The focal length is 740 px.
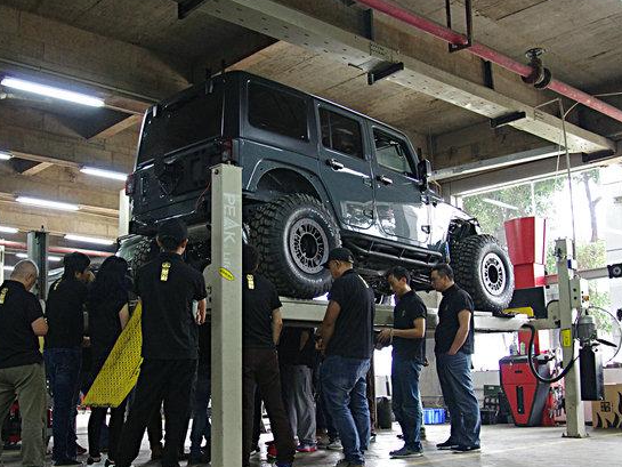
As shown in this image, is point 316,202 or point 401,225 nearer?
point 316,202

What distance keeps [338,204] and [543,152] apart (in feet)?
22.5

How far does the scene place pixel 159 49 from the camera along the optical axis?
961cm

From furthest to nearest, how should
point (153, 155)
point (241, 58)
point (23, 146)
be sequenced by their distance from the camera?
point (23, 146), point (241, 58), point (153, 155)

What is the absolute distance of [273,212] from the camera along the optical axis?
5.86 m

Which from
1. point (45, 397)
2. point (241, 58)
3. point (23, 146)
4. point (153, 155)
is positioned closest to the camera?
point (45, 397)

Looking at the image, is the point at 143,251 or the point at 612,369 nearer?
the point at 143,251

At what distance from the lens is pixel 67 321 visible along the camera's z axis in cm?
615

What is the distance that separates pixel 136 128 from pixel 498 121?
597 cm

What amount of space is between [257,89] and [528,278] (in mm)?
6033

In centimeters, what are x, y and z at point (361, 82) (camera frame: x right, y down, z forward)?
(75, -225, 1118)

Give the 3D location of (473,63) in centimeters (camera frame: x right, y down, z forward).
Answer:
(214, -225, 990)

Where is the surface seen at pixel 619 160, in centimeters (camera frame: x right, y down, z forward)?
(511, -121, 1240)

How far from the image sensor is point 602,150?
12.4 metres

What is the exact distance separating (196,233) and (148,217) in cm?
56

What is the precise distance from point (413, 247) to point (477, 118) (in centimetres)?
615

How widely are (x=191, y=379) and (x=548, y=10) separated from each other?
689 cm

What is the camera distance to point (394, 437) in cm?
935

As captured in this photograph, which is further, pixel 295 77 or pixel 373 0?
pixel 295 77

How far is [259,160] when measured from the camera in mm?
5987

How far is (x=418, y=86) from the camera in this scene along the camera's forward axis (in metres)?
9.08

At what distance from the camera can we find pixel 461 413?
7010mm

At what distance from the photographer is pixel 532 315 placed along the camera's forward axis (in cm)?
931
